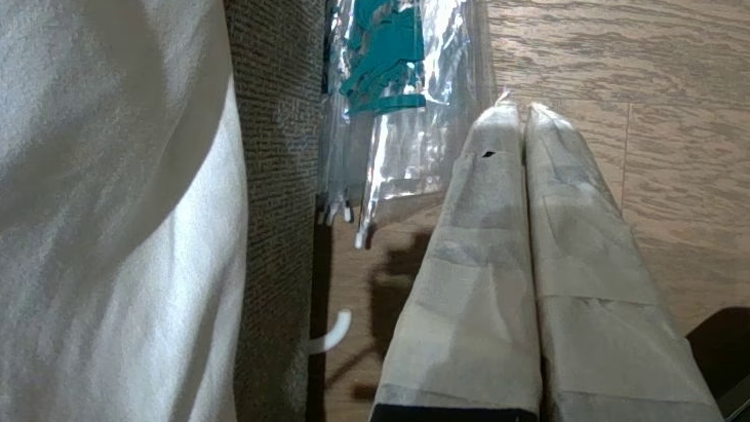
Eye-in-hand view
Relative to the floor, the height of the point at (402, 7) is 88 millimetres.
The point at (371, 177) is 86 millimetres above the floor.
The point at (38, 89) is 445 millimetres above the floor.
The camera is 600 millimetres above the floor.
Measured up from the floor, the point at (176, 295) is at 361 millimetres.
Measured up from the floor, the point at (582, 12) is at 0 millimetres.
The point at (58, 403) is 418 millimetres above the floor.
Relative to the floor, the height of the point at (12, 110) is 451 millimetres.
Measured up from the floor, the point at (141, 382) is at 384 millimetres.
